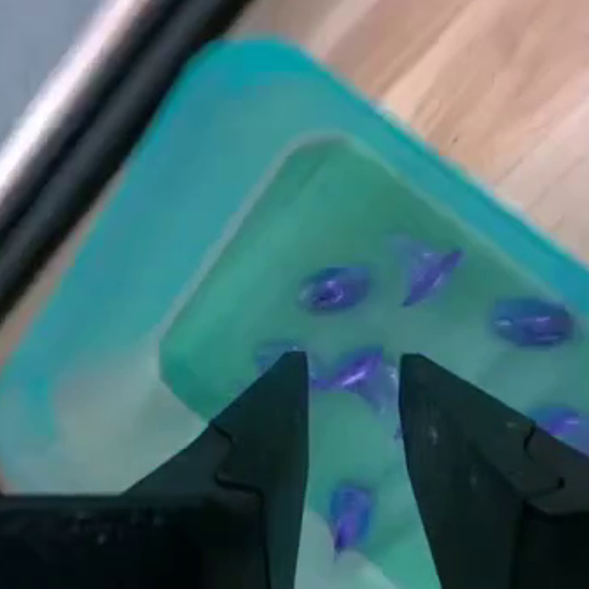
Query: How far do I shift left or right to line up with the teal bin near (90, 380)? In centimeters, please. Reply in plain English.
Result: Roughly 9.1 cm left for the teal bin near (90, 380).
Query: 4.1 cm forward along the gripper axis — would that still leave it short of the teal bin near (90, 380)?
Result: yes
Query: In this camera frame, is the teal bin near (90, 380) above or below where the gripper is pointing, i.e. should it move up or down? Reply in plain English.
Result: Nudge it down.
